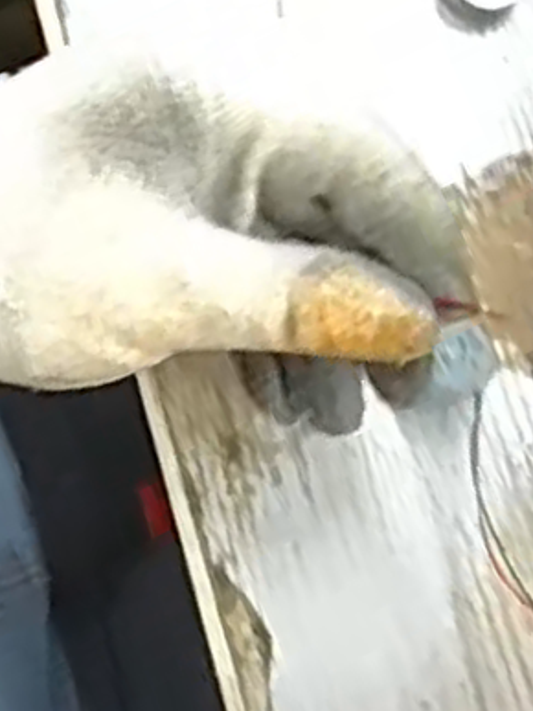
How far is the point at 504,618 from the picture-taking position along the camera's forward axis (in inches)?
12.85

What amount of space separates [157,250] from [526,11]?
162mm

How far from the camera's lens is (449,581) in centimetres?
32.9

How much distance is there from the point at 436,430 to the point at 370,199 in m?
0.105

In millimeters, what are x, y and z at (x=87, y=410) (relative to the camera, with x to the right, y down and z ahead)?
(-73, 22, 487)

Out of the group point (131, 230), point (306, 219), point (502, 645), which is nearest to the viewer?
point (131, 230)

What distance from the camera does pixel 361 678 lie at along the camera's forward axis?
0.328 meters

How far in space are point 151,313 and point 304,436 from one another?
9.9cm

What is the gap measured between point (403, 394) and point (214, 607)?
96 millimetres

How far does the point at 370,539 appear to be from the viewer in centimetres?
32.8

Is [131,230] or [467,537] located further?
[467,537]

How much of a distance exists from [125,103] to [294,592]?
0.153 m

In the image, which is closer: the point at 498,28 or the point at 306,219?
the point at 306,219

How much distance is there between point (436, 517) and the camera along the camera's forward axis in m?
0.329

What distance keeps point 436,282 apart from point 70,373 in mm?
80

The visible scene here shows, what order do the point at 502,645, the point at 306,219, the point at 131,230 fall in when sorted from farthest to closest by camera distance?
the point at 502,645 → the point at 306,219 → the point at 131,230

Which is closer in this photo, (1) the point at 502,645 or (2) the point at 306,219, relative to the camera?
(2) the point at 306,219

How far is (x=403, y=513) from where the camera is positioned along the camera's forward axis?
0.329 m

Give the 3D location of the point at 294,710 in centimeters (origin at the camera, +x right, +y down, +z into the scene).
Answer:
(0.8, 9.3, 32.7)

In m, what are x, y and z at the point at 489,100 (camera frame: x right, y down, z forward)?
(0.065, -0.074, 0.336)

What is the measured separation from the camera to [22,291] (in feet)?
0.774

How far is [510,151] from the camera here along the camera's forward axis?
1.100 feet

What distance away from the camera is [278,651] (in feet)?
1.074
